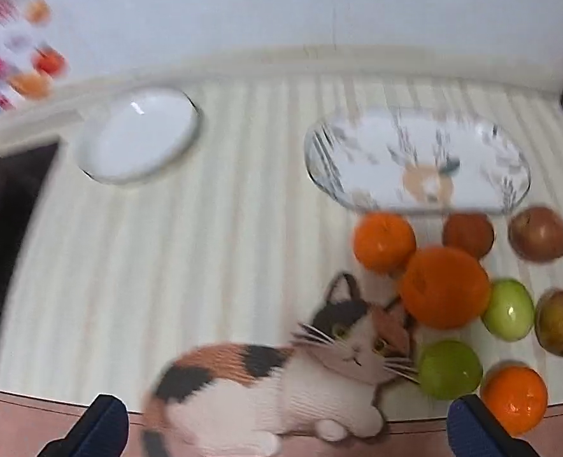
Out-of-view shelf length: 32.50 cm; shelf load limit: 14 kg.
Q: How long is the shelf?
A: The shelf is 32.50 cm long.
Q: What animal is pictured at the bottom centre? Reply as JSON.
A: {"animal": "cat"}
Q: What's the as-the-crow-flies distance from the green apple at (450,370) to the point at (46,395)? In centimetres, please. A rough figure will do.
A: 41
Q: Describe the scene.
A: Two pale dishes, one round and one oval with a pattern, sit on a striped surface that has a calico cat pictured on it. Orange, green and reddish-brown fruits are grouped on the right. Dark gripper tips show at the bottom edge.
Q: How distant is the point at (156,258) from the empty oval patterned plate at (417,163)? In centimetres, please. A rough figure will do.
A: 32
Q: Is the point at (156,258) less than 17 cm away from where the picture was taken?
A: No
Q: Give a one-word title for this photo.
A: Fruits
